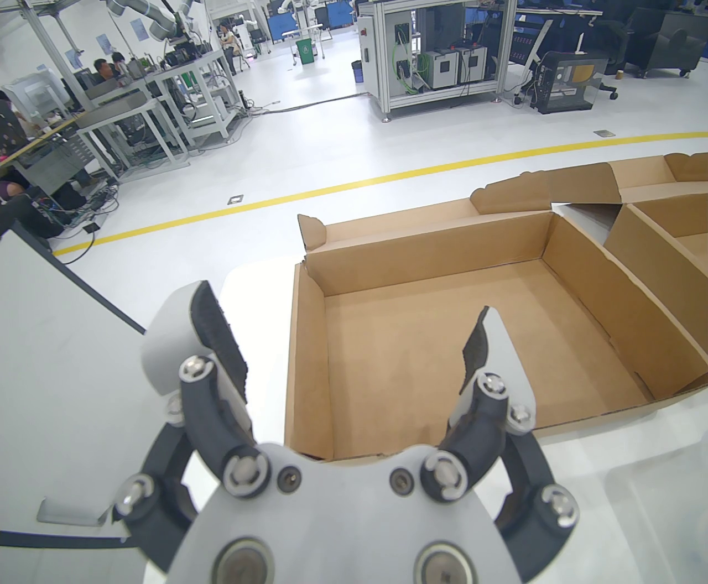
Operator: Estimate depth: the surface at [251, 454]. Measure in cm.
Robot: Around 6.2 cm.
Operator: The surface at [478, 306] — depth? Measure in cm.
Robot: 31.2 cm, roughly.
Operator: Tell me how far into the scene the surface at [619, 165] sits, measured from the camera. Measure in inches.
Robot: The surface at [619, 165] sits about 18.6 in away.
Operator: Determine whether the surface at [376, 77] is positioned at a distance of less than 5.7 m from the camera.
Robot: Yes
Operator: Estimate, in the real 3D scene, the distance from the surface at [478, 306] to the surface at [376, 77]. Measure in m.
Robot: About 3.111 m, straight-line.
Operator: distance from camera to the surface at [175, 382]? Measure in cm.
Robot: Somewhere near 8.5 cm.
